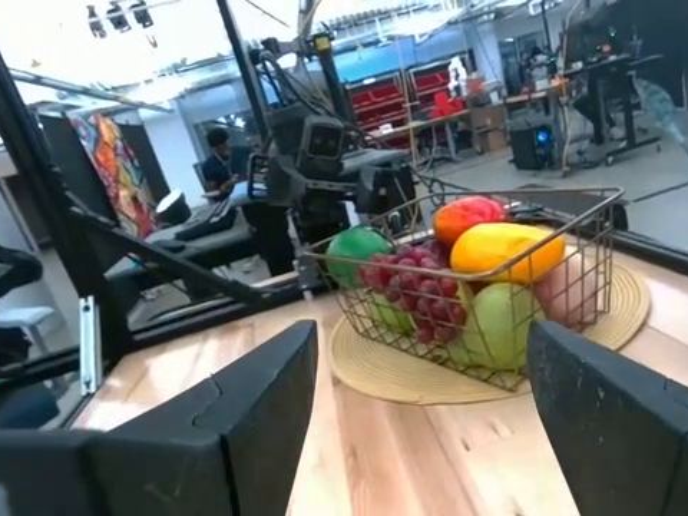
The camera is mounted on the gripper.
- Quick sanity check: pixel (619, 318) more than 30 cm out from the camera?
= Yes
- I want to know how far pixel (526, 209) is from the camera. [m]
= 0.812
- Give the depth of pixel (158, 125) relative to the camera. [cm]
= 457.0
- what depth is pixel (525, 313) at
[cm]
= 41.2
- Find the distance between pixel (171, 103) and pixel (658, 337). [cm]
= 483.5
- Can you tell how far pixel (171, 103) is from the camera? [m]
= 4.569
